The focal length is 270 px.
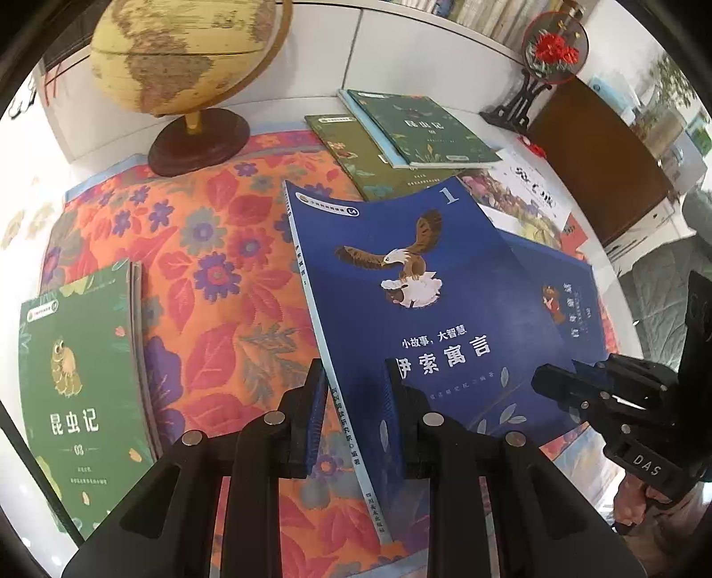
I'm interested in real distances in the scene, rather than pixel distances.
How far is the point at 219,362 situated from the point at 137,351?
0.068m

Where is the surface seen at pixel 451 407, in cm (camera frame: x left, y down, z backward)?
(-5.6, 6.4, -14.0)

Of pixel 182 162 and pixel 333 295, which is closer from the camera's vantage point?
pixel 333 295

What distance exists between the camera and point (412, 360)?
0.496 ft

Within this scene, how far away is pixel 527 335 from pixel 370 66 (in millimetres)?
453

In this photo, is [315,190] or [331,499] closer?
[331,499]

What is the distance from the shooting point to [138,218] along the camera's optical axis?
0.199 meters

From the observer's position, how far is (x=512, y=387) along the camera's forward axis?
5.62 inches

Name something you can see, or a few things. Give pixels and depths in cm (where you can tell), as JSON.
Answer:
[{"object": "eagle book", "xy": [423, 311], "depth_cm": 16.9}, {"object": "flowered cloth", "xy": [209, 276], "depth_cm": 20.0}, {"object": "globe", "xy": [187, 58]}]

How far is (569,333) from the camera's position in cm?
25.1

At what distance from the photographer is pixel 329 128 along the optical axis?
0.310 metres

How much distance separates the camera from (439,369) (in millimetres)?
152

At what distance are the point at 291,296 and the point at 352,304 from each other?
76 mm

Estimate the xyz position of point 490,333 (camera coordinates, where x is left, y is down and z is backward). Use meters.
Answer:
(-0.089, 0.025, -0.162)

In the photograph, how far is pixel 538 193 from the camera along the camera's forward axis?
350 millimetres

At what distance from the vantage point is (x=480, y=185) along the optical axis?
312 millimetres

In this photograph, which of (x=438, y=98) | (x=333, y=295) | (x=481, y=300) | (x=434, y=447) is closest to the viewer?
(x=434, y=447)

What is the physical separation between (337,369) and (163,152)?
0.321 metres
